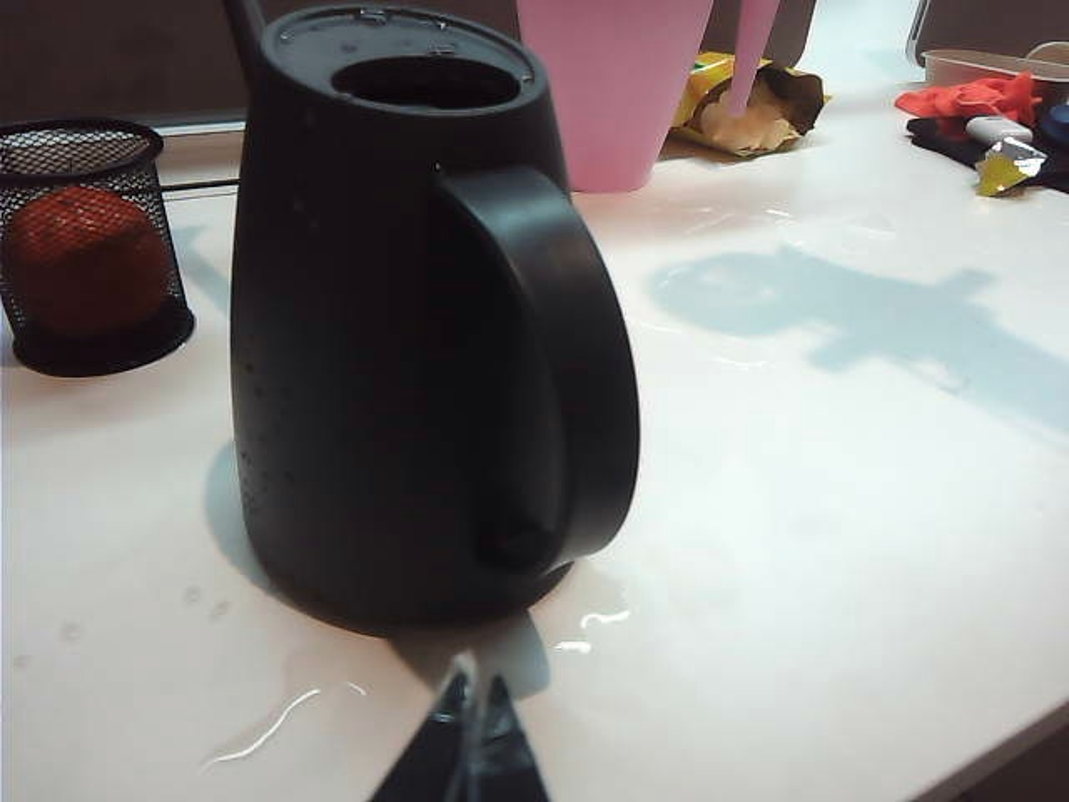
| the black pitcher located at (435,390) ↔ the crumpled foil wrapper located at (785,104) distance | 26.7 in |
